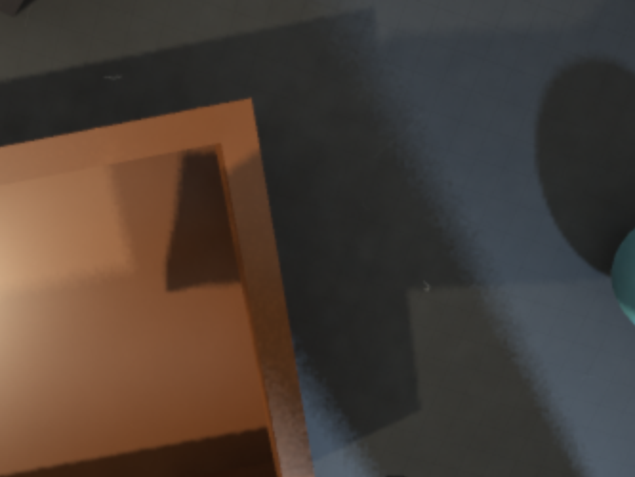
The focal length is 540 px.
<question>Estimate the camera's range to pixel (180, 172). A rough figure will do.</question>
<answer>15 cm</answer>
<question>Does the camera see pixel (151, 60) at a greater distance than pixel (561, 189)? Answer yes or no.</question>
<answer>no</answer>
<question>How far back from the lens is pixel (527, 466)? A rough figure will do.</question>
<answer>20 cm</answer>
<question>what is distance of pixel (98, 239) to the camera
A rough figure will do.</question>
<answer>15 cm</answer>
<question>Work out how far pixel (256, 300) is from pixel (98, 239). A rough figure will do.</question>
<answer>7 cm</answer>
<question>What's the range from the camera to pixel (256, 300)? A rough figure will do.</question>
<answer>11 cm</answer>
<question>Does the gap between the lens and pixel (363, 254) exceed 36 cm? Answer yes or no.</question>
<answer>no</answer>
<question>How far does pixel (180, 172) sit from pixel (561, 189)? A rough figure will do.</question>
<answer>11 cm</answer>
